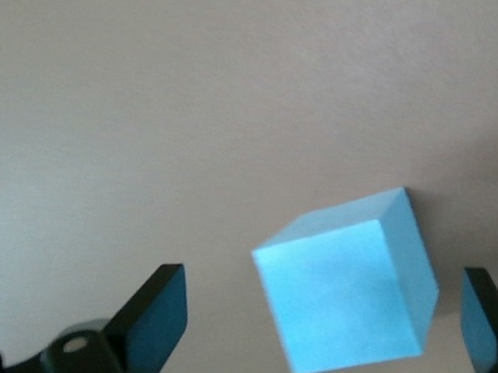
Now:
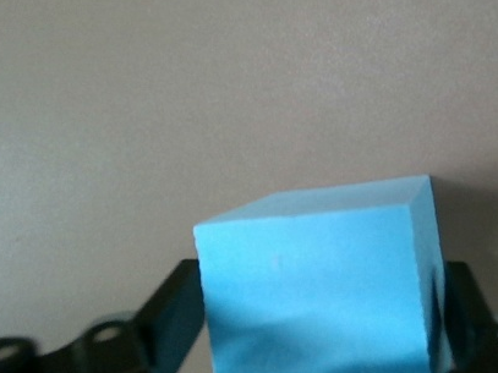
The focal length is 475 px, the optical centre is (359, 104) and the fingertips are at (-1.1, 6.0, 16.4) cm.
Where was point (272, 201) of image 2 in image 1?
[297, 223]
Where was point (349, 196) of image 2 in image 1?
[348, 213]
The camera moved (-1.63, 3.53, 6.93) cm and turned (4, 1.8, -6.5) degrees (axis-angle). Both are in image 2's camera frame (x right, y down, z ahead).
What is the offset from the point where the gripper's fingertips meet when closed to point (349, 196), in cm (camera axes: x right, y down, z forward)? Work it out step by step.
In image 1: (348, 213)
Lens distortion: small
Corrected for the turn = (348, 213) rotated by (-4, -1.8, 6.5) degrees = (318, 246)
Disparity in y = 246 − 196 = 50 px
Pixels from centre = 246 − 104 = 142 px
Depth = (focal length × move down − pixels from centre × move ahead) / disparity = (475 × 3.53 − 142 × 6.93) / 50 = (1676.75 − 984.06) / 50 = 692.69 / 50 = 13.9 cm
Right of the camera = (x − centre x) × depth / focal length = (349 − 359) × 13.9 / 475 = -0.3 cm
Down from the camera = (y − centre y) × depth / focal length = (196 − 104) × 13.9 / 475 = 2.7 cm
Offset = (right, down, depth) − fingertips = (-0.3, 2.7, 13.9) − (-1.1, 6.0, 16.4) = (0.8, -3.3, -2.5) cm
Between the fingers? no
